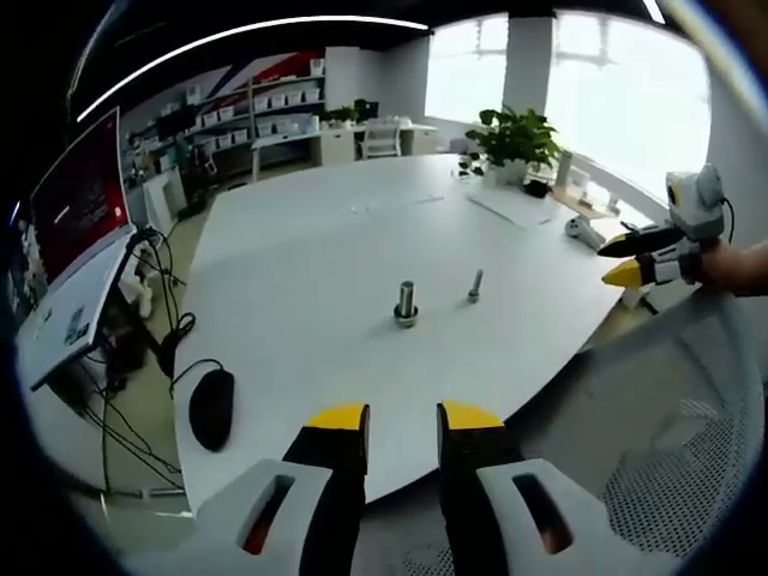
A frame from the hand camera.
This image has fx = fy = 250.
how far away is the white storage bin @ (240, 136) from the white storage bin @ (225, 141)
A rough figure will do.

36 cm

